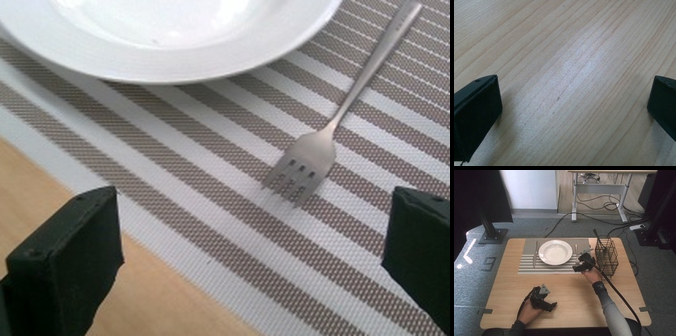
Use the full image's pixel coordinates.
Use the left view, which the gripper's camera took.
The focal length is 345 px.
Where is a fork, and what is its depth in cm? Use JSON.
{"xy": [330, 128], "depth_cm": 19.0}
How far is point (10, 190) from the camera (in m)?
0.173
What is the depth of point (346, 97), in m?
0.199
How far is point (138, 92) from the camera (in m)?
0.198
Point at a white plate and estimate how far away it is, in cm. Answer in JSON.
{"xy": [157, 37], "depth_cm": 20.7}
